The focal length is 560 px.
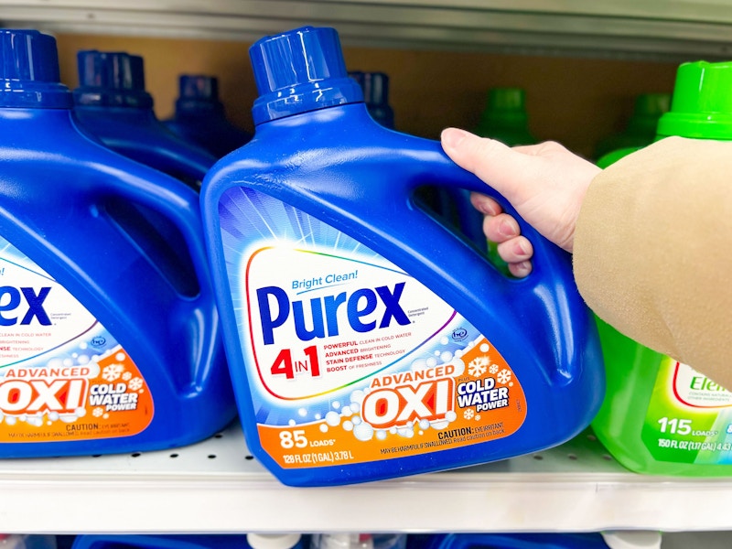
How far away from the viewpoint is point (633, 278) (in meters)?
0.40

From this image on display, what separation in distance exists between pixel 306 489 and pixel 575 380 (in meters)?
0.27

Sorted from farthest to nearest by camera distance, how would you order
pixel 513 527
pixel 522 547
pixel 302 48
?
1. pixel 522 547
2. pixel 513 527
3. pixel 302 48

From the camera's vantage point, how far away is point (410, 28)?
2.74 ft

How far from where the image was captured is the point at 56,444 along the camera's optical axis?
55 cm

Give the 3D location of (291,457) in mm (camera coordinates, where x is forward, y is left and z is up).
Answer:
(523, 69, -169)

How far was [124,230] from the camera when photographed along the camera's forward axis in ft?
1.87

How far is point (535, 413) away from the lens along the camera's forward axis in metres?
0.50

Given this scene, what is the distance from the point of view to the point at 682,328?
373mm

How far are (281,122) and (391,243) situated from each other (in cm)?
14

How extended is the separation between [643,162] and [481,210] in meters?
0.17

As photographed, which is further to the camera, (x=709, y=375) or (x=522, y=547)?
(x=522, y=547)

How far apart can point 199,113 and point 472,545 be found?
0.67 meters

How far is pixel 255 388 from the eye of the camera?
0.52m

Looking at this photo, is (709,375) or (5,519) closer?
(709,375)

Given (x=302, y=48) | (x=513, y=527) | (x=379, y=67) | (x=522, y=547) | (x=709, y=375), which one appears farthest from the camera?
(x=379, y=67)

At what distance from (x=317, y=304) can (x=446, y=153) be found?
17cm

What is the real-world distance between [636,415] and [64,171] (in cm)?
58

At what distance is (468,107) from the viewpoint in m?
0.96

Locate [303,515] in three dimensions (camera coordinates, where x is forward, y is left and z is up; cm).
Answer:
(55, 6, -24)

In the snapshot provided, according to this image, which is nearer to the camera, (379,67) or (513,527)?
(513,527)

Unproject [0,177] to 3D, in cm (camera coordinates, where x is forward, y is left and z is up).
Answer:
(50, 32, 9)

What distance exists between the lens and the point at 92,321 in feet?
1.72
